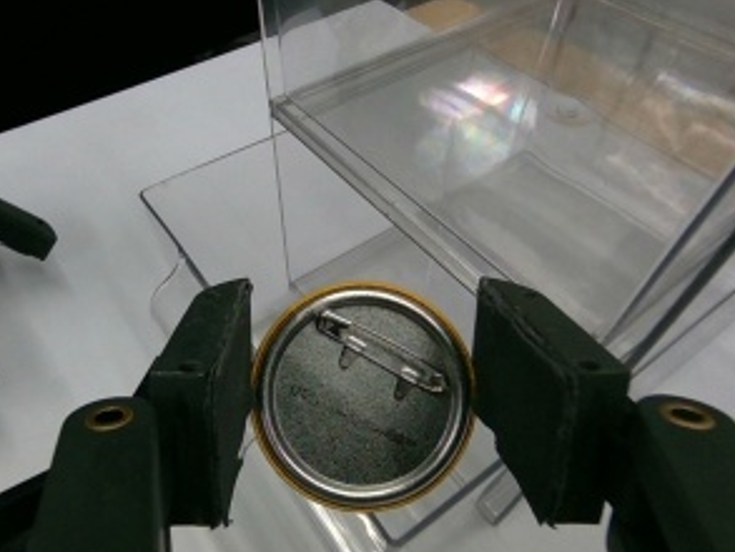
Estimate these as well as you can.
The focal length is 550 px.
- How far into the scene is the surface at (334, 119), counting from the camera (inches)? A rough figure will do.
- roughly 7 in
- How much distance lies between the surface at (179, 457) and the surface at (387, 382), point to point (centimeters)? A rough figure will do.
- roughly 4 cm
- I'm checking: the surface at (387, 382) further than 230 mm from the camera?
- no
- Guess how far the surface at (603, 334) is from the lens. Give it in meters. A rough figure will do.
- roughly 0.13 m
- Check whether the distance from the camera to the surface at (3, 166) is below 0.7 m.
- yes
